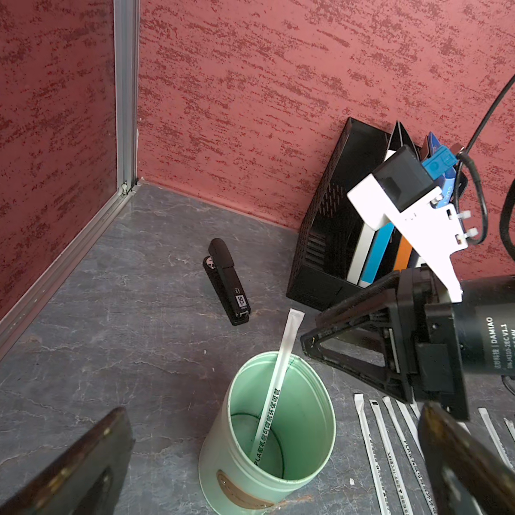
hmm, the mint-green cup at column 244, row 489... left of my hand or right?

left

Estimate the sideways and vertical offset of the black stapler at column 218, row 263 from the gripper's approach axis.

0.097 m to the left / 0.154 m down

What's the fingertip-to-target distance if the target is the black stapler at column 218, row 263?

0.424 m

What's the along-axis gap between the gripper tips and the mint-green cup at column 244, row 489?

0.077 m

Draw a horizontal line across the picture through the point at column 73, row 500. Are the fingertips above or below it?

above

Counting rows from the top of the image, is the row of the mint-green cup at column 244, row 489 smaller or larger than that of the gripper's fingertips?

larger

